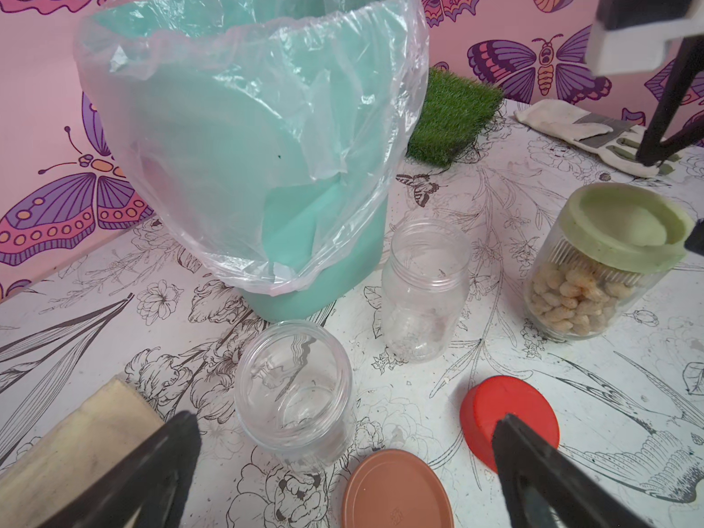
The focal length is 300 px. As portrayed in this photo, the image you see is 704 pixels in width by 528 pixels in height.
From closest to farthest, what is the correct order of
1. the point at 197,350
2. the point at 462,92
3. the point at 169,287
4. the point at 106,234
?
the point at 197,350 < the point at 169,287 < the point at 106,234 < the point at 462,92

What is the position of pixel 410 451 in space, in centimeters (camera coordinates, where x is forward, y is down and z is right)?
(26.4, 15.2, 5.1)

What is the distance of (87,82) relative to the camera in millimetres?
155

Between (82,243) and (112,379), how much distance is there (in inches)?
11.00

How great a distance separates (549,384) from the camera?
0.954ft

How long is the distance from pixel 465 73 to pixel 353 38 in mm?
713

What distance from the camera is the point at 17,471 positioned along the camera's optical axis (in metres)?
0.262

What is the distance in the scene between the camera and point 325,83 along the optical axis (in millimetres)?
157

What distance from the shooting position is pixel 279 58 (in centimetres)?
13.7

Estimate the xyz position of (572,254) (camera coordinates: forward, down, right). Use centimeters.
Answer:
(24.7, -0.7, 18.0)

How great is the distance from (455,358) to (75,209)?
1.847 ft

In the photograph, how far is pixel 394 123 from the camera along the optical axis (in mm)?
210

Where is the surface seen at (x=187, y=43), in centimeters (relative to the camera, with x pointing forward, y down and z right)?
(13.4, -9.4, -7.5)

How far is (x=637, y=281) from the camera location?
0.734ft

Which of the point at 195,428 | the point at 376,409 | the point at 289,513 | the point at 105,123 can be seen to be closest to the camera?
the point at 195,428

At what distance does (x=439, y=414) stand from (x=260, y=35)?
0.298m

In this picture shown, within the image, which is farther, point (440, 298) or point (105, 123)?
point (440, 298)

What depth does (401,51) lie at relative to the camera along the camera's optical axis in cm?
18.3

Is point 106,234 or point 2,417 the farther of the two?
point 106,234

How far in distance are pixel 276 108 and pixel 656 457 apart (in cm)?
37.3

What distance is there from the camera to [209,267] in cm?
23.1

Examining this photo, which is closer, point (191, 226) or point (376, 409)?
point (191, 226)

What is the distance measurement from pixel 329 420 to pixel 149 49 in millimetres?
210
